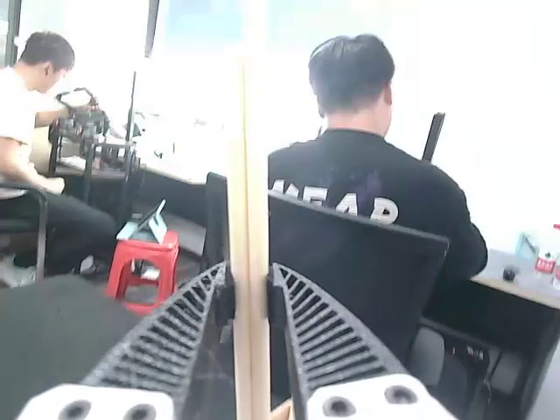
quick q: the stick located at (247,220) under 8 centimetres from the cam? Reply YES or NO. NO
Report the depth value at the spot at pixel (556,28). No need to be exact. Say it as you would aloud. one hundred fifty-three centimetres
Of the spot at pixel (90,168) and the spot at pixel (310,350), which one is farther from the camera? the spot at pixel (90,168)
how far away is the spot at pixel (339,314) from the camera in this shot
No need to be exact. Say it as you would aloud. ten centimetres
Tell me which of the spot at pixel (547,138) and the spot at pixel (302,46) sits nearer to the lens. the spot at pixel (547,138)
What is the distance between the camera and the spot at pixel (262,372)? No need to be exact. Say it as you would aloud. fourteen centimetres
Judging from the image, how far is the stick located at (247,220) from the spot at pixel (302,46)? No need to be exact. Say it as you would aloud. two hundred seventeen centimetres
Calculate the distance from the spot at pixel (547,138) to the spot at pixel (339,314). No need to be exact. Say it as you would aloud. one hundred eighty-three centimetres
